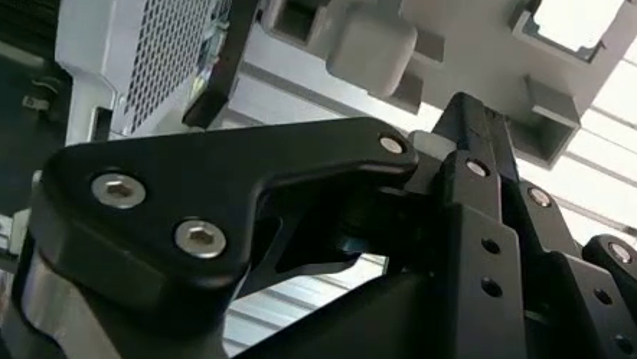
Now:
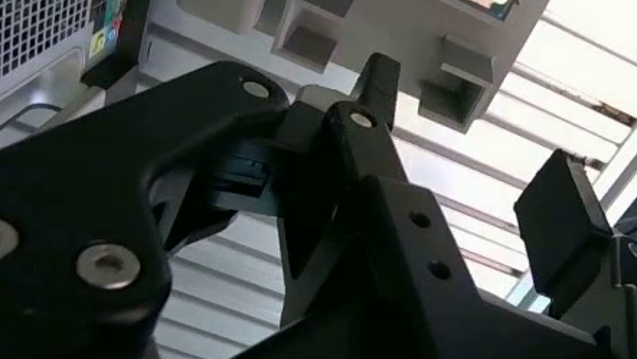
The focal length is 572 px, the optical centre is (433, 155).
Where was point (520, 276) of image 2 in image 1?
hidden
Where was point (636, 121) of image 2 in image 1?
out of view
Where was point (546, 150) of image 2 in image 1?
[617, 182]
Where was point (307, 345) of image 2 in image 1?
on the gripper
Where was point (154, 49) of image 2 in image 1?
[241, 85]
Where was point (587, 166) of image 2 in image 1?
out of view
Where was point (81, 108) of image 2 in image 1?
hidden
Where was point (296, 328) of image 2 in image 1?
on the gripper
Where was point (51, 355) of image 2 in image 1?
on the gripper
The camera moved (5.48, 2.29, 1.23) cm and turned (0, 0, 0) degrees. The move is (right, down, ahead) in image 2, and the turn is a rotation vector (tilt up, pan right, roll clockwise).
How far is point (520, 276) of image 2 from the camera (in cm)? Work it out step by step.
Same point in image 1: hidden, so can't triangulate
Depth ≈ 47.4 cm
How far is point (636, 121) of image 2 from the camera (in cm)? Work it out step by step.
Same point in image 1: out of view, so can't triangulate
Depth ≈ 39.6 cm
